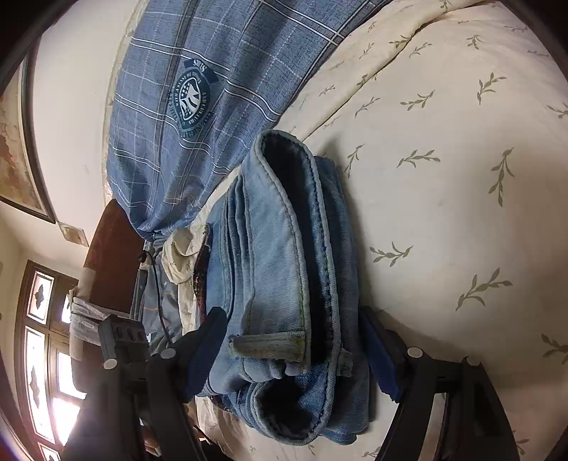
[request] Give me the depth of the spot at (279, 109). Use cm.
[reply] That's 27.5 centimetres.
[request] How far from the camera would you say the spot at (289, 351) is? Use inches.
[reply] Estimated at 3.5 inches.
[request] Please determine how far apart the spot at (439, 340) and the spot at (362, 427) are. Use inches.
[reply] Around 2.4 inches.
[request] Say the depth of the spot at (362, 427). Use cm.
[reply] The spot at (362, 427) sits about 8.1 centimetres away.
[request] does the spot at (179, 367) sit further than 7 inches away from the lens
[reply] no
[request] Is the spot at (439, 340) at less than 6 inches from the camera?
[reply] yes
